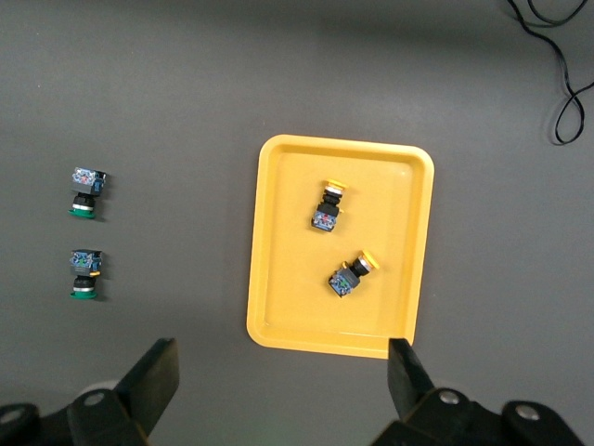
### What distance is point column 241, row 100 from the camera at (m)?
Roughly 0.57 m from the viewpoint.

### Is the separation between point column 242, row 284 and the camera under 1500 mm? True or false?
True

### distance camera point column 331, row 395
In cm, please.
It's 61 cm away.

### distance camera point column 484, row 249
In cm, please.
Approximately 57 cm.

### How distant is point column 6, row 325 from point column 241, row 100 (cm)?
approx 57 cm

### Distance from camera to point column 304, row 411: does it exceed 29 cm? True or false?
True

